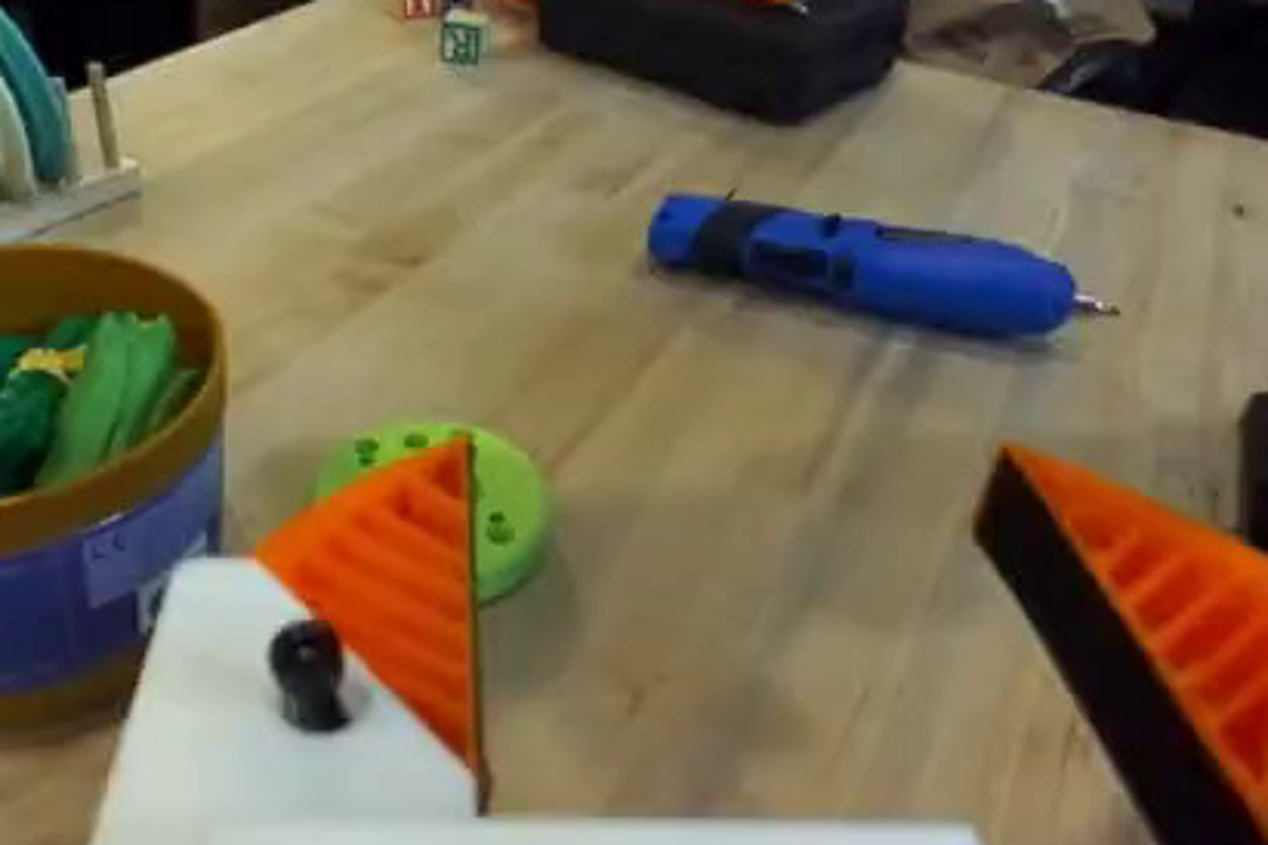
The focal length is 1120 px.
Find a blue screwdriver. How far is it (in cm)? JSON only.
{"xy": [967, 285], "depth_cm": 53.9}
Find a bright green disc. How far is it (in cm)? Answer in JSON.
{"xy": [510, 491], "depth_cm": 41.5}
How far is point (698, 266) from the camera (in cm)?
58.9
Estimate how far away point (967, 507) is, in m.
0.46
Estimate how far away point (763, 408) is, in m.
0.50
